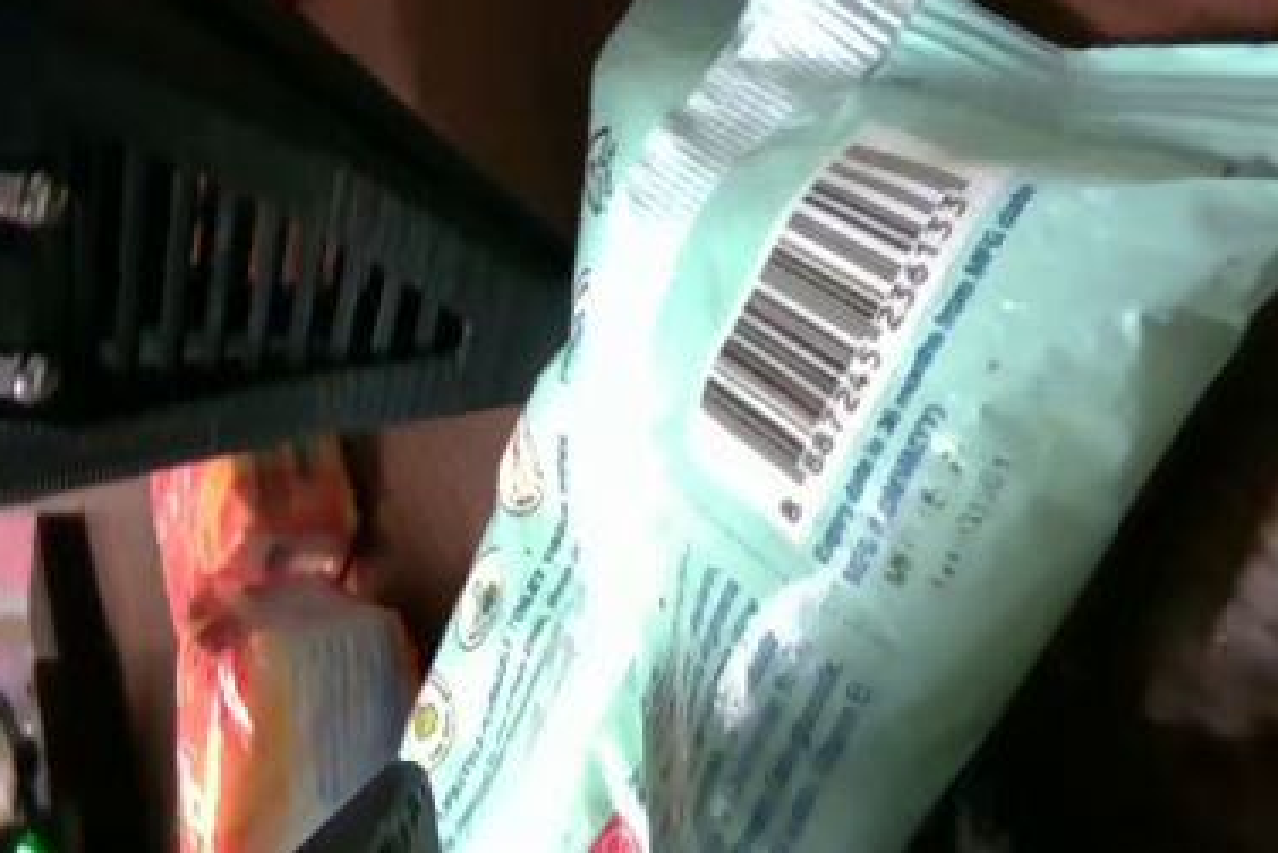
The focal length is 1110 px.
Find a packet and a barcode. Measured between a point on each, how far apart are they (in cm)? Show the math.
Packet: pixel (943, 232), depth: about 7.8 cm
Barcode: pixel (861, 246), depth: about 8.3 cm
Gap in the image plane: about 0.5 cm
Depth gap = 8.3 - 7.8 = 0.5 cm
Straight-line distance = sqrt(gap in the image plane^2 + depth gap^2) = sqrt(0.5^2 + 0.5^2) = 0.7 cm
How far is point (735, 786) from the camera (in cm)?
9.1
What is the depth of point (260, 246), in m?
0.123
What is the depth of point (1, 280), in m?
0.116
